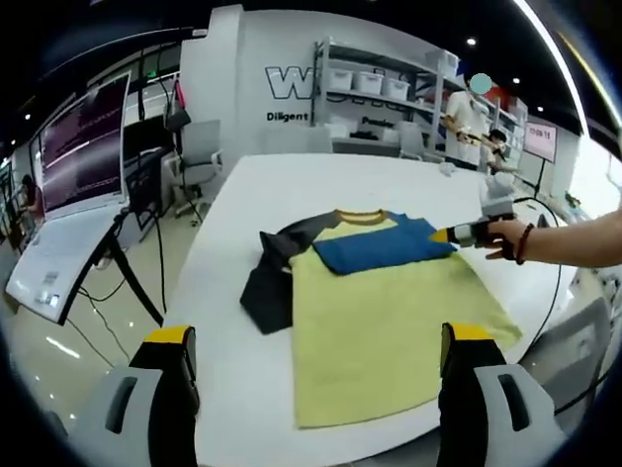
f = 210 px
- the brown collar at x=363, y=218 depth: 0.489 m
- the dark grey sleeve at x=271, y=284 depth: 0.278 m
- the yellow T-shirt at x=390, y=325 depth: 0.246 m
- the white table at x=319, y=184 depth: 0.677 m
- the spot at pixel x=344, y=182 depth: 0.708 m
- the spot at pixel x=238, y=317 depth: 0.258 m
